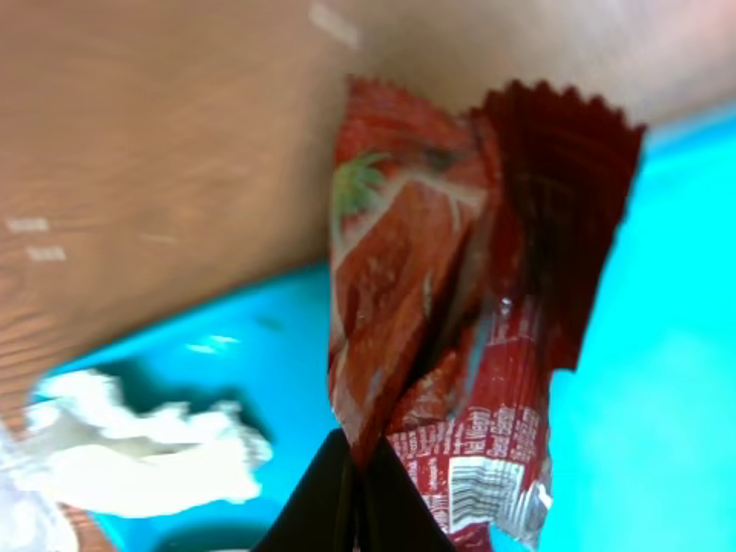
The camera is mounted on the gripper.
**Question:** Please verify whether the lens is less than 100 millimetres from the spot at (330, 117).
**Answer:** no

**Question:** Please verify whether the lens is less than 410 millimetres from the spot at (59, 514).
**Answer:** yes

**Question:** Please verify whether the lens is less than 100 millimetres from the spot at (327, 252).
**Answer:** no

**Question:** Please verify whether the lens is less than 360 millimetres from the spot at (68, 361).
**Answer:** yes

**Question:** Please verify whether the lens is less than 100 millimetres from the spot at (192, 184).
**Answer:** no

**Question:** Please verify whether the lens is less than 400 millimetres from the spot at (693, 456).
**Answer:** yes

